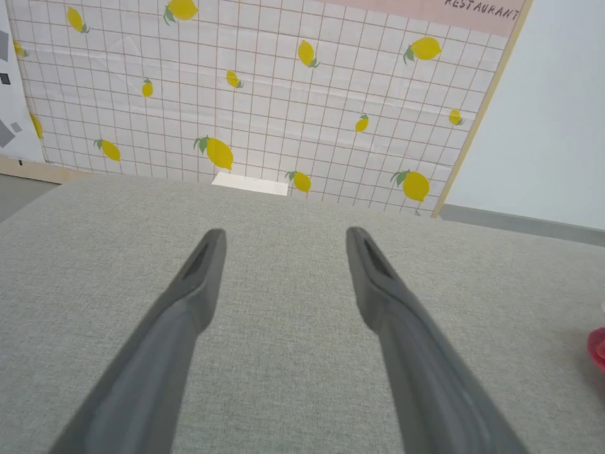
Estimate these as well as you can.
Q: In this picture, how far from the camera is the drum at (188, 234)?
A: I can't spot any drum.
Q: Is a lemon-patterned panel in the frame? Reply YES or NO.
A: YES.
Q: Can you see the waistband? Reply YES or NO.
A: NO.
